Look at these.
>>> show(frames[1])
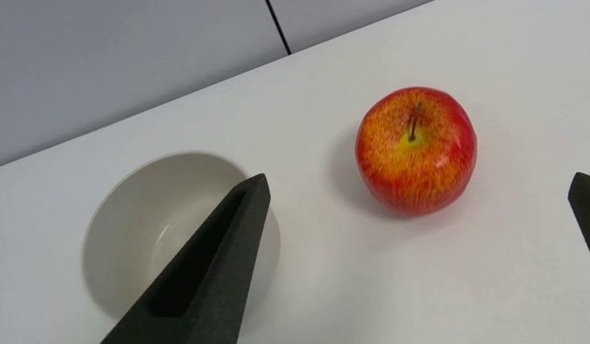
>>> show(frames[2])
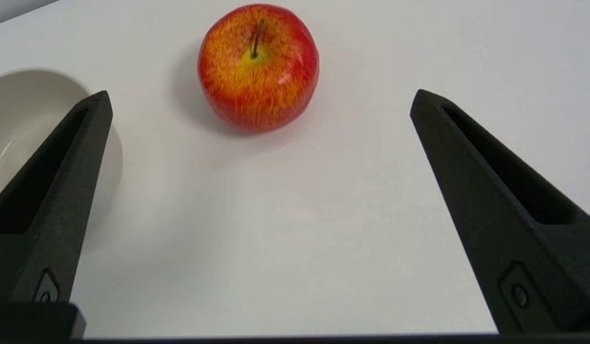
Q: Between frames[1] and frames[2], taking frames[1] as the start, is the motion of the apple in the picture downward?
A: No
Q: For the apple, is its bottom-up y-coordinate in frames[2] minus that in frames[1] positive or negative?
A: Positive
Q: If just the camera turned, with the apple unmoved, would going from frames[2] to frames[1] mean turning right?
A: No
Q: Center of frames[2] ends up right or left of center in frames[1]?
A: Right
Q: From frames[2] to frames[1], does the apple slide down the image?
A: Yes
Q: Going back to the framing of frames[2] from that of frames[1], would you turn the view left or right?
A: Right
